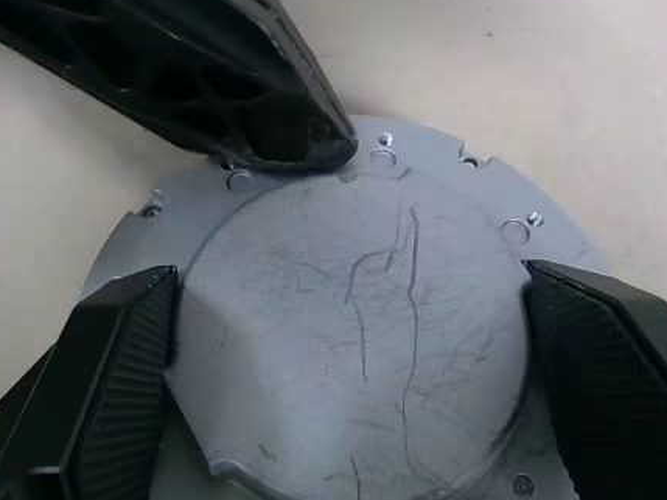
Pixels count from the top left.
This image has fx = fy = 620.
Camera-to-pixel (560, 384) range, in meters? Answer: 0.090 m.
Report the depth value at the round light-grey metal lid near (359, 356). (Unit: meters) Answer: 0.093 m.
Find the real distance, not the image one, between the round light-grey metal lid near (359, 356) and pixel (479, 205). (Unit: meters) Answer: 0.036 m.
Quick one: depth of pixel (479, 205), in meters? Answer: 0.109 m.
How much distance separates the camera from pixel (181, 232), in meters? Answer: 0.101 m.
